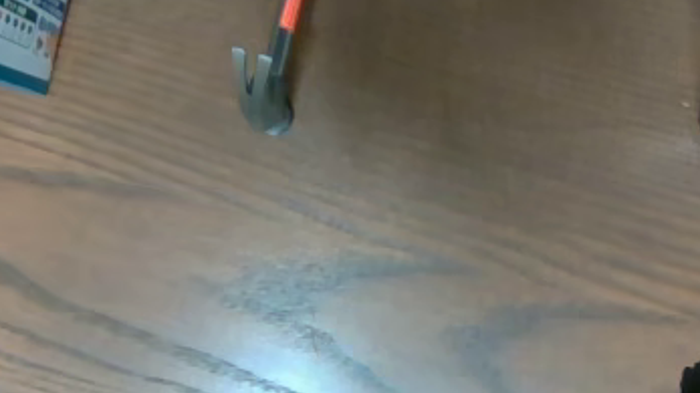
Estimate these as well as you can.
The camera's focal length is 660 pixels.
[request] distance the point at (x=688, y=385) and the point at (x=319, y=127)
Answer in millimetres. Leave out the unit.
[reply] 237
[request] What's the distance from my viewpoint to the point at (x=400, y=59)? Answer in millimetres. Leave out the unit.
[reply] 309
[request] Which one is more distant from the lens: the point at (x=670, y=311) or the point at (x=1, y=25)?
[reply] point at (x=670, y=311)
[request] Check which of the point at (x=87, y=178) and the point at (x=688, y=385) is farther from the camera.
[reply] point at (x=87, y=178)
[request] Is the point at (x=319, y=127) more distant from the camera than 200mm? (yes/no)
[reply] Yes
